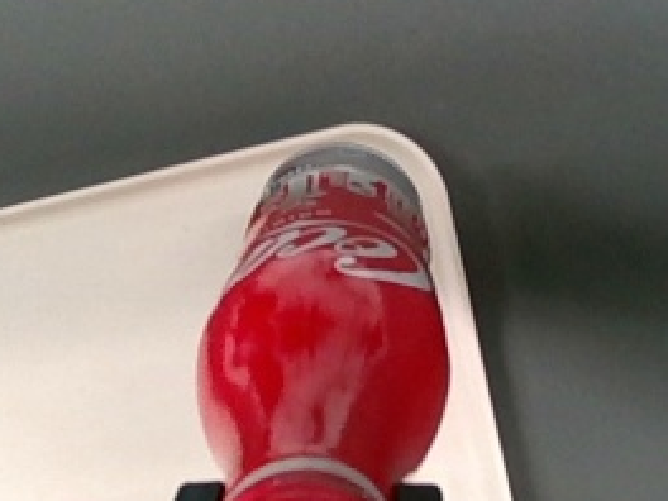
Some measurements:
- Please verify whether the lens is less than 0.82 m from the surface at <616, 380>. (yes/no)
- Yes
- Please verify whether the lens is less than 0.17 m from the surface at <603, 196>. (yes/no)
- No
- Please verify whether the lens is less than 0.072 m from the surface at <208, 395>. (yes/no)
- No
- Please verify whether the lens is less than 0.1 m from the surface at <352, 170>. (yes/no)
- No
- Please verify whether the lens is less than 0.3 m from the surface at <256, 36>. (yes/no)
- No
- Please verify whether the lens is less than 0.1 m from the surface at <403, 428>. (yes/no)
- No
